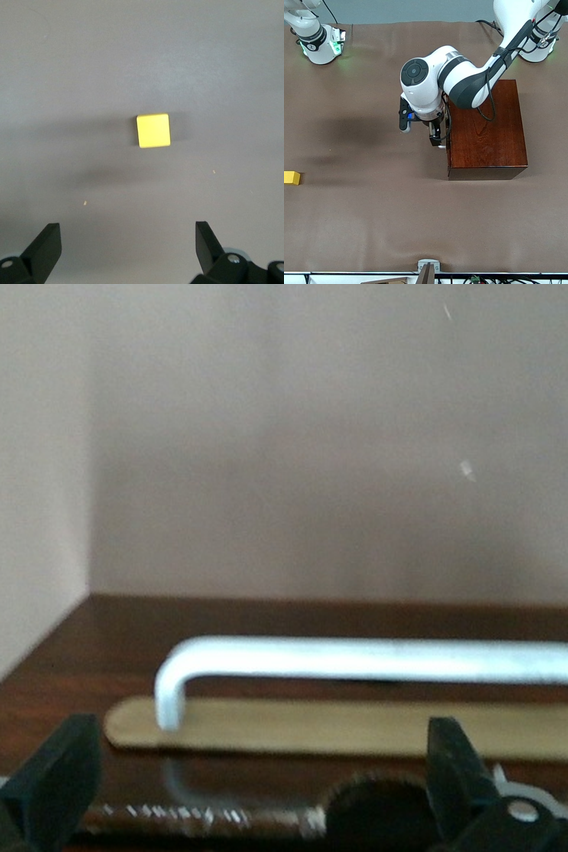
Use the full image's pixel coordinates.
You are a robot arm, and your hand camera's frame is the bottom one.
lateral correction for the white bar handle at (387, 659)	right
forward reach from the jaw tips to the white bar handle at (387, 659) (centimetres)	4
